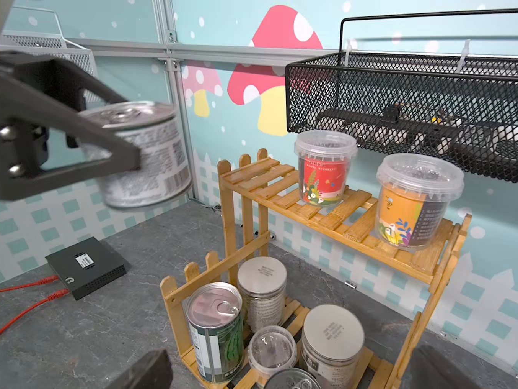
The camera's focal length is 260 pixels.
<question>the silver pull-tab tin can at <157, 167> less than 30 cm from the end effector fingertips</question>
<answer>yes</answer>
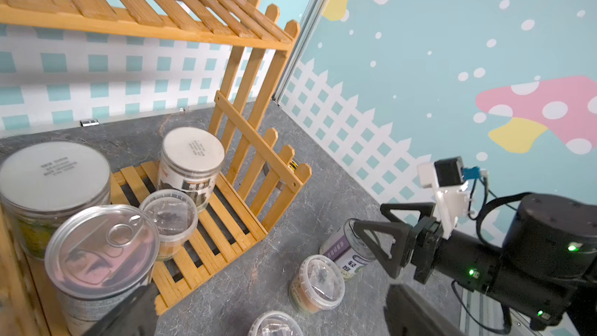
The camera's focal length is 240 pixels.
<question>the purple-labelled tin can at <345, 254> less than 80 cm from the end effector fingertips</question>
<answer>yes</answer>
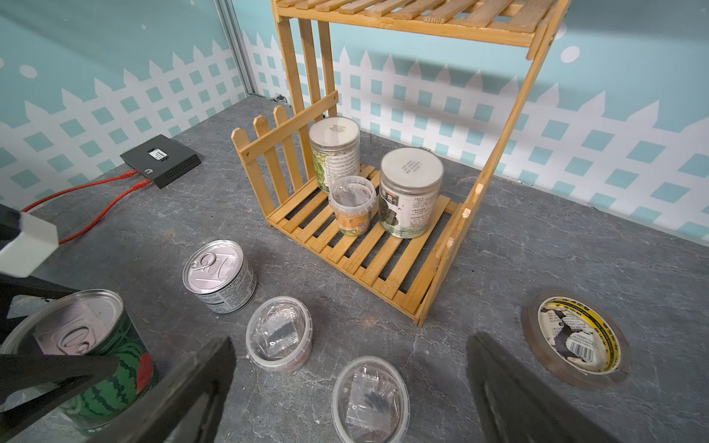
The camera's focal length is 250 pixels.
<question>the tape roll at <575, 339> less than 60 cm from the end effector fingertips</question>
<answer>yes</answer>
